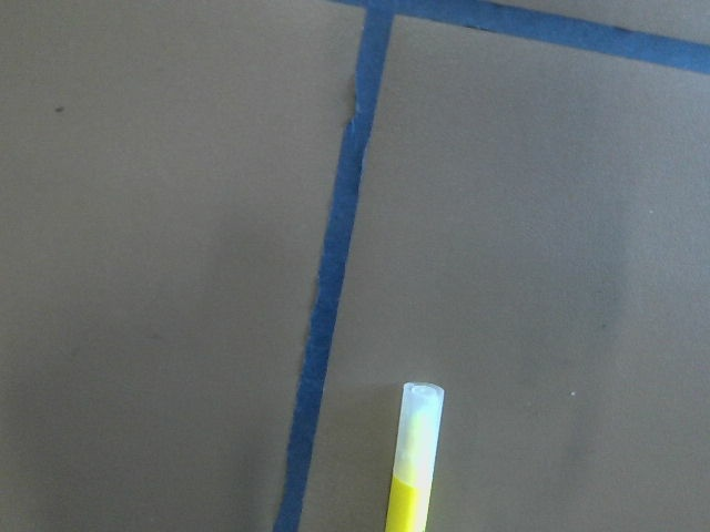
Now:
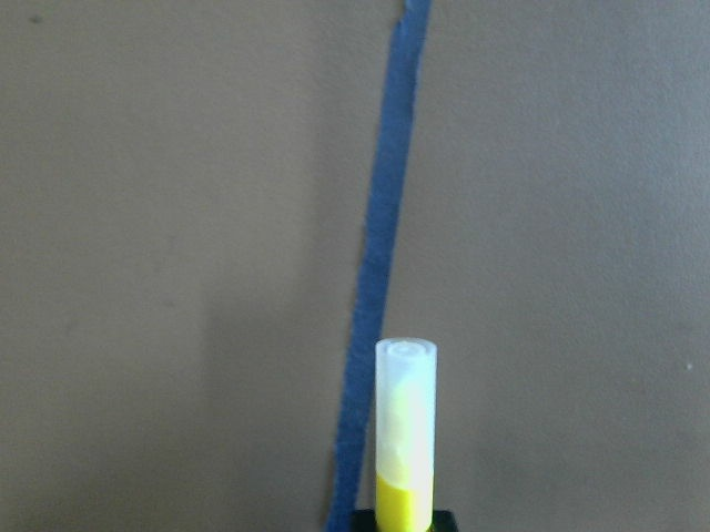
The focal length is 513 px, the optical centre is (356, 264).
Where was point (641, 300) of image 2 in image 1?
[535, 343]
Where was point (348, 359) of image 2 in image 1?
[303, 383]
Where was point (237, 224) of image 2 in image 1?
[217, 274]
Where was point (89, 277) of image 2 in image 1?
[95, 312]
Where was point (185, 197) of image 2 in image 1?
[176, 251]
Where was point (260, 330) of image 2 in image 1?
[232, 359]
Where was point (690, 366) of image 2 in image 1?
[574, 393]
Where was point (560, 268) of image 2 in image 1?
[472, 316]
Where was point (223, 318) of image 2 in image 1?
[203, 348]
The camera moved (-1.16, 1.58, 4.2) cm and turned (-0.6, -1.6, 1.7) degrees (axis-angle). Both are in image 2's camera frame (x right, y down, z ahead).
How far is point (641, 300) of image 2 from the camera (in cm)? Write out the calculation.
Same point in image 1: (535, 343)
Lens distortion: small
Without the rotation = (535, 343) rotated by (0.6, 1.6, -1.7) degrees = (553, 333)
Parallax in x = 553 - 641 = -88 px
Pixels from centre = 553 - 356 = 197 px
Depth = (focal length * move right - pixels from centre * move ahead) / parallax = (513 * (-1.16) - 197 * 4.2) / (-88) = (-595.08 - 827.4) / (-88) = -1422.48 / (-88) = 16.2 cm
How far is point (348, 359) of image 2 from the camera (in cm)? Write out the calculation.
Same point in image 1: (303, 383)
Lens distortion: small
Without the rotation = (303, 383) rotated by (0.6, 1.6, -1.7) degrees = (321, 378)
Parallax in x = 321 - 348 = -27 px
Pixels from centre = 321 - 356 = -35 px
Depth = (focal length * move right - pixels from centre * move ahead) / parallax = (513 * (-1.16) - (-35) * 4.2) / (-27) = (-595.08 - (-147)) / (-27) = -448.08 / (-27) = 16.6 cm
